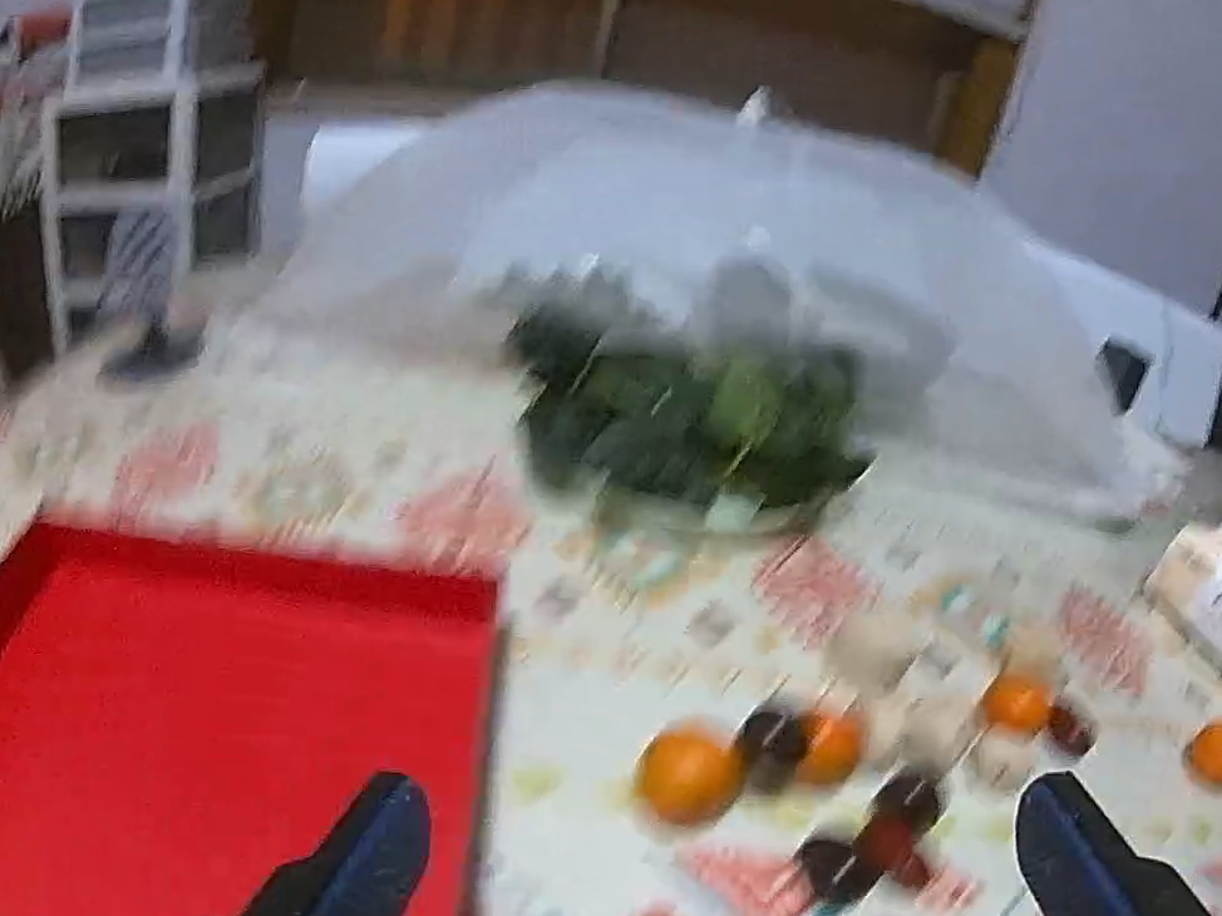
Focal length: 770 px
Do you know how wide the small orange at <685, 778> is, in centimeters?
3.4 centimeters, roughly.
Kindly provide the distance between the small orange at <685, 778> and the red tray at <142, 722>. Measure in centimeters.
Around 20.9 centimeters.
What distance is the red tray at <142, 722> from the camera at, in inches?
That's 8.9 inches.
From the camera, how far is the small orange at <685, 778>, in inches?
Its depth is about 9.7 inches.
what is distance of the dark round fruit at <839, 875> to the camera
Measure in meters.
0.241 meters or so.
